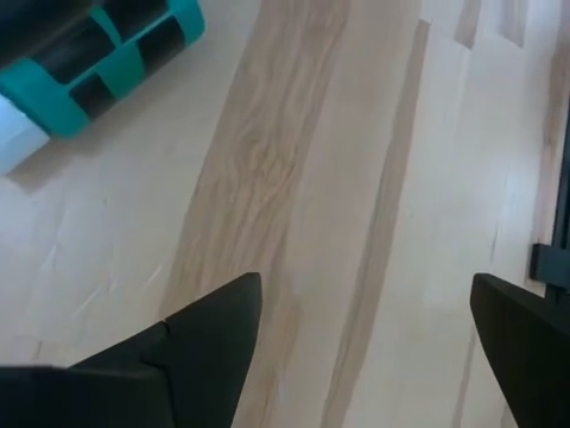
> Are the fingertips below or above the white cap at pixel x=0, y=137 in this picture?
below
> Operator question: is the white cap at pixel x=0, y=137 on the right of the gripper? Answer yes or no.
no
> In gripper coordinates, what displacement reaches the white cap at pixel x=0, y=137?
12.4 cm to the left / 3.7 cm up / 3.2 cm forward
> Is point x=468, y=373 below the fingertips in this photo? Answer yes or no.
yes
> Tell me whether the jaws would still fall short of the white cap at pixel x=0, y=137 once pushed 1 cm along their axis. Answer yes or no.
yes
